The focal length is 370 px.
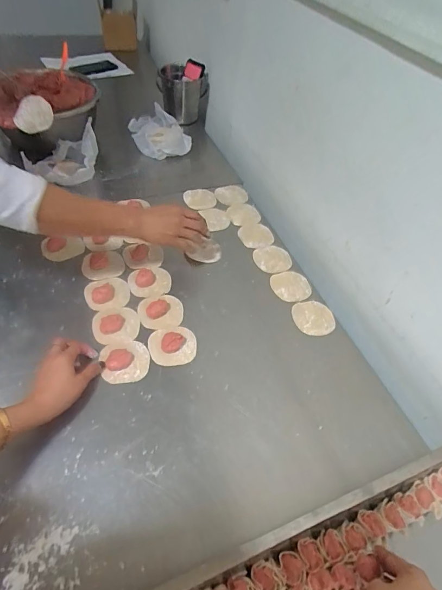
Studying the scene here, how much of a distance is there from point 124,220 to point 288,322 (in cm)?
33.9

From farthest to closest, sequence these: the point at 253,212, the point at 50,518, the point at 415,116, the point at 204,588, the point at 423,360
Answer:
the point at 253,212 → the point at 423,360 → the point at 415,116 → the point at 50,518 → the point at 204,588

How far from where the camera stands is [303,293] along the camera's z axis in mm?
724

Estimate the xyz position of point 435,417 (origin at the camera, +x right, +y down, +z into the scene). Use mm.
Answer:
(345, 197, 594)

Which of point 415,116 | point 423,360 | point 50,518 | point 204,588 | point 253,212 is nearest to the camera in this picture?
point 204,588

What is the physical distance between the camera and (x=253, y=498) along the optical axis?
487mm

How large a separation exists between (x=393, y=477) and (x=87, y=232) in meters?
0.569

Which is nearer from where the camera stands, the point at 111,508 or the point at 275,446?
the point at 111,508

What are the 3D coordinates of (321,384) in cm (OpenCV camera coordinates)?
(16.3, 14.5, 60.0)

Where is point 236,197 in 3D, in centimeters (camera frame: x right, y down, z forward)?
(3.8, -23.8, 90.0)

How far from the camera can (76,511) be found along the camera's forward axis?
460 mm

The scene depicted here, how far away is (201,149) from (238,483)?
0.942m

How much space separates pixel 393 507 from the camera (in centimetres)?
46.6

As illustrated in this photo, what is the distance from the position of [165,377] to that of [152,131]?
688 millimetres

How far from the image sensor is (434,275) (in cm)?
52.7

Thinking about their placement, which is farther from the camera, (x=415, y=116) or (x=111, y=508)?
(x=415, y=116)

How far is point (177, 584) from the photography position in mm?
391

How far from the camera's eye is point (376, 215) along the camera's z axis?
2.028 ft

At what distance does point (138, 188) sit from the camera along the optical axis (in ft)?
3.040

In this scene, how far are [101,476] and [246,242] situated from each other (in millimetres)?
528

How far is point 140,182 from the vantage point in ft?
3.049

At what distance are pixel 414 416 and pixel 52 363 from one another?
0.591 m
